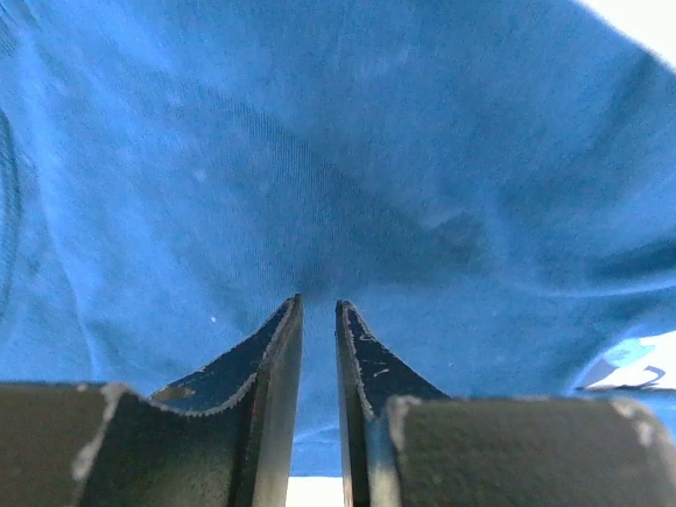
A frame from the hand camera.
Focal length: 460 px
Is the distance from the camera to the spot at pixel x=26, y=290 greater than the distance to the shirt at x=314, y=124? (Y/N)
Y
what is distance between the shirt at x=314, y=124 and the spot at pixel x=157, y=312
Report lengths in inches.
3.3
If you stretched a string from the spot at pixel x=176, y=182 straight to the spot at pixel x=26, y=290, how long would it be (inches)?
2.6
